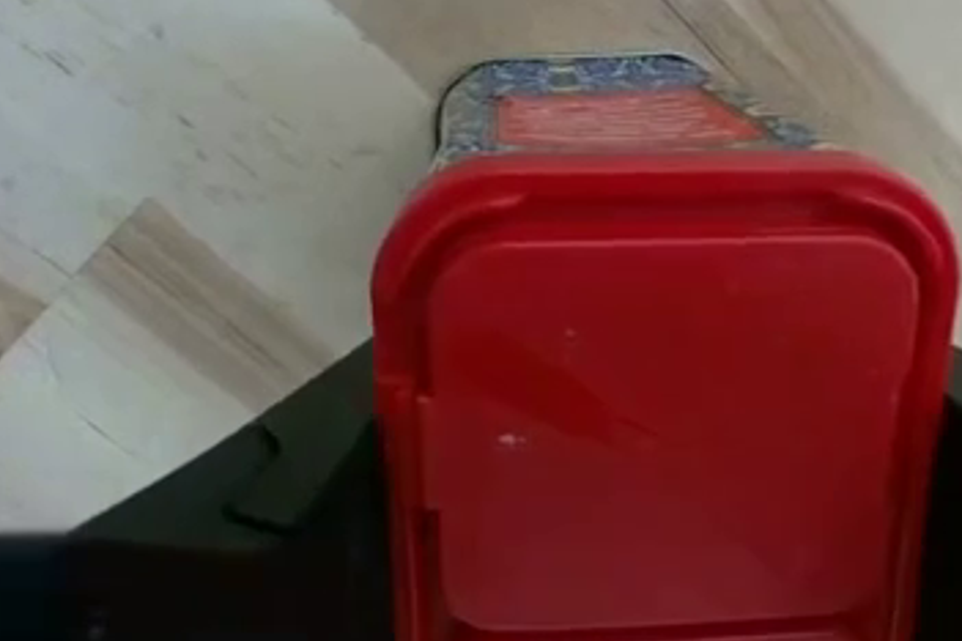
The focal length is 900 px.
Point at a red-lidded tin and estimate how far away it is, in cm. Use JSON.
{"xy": [670, 278], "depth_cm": 6.9}
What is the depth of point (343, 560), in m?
0.07
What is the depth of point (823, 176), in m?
0.07
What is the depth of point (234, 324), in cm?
15.1
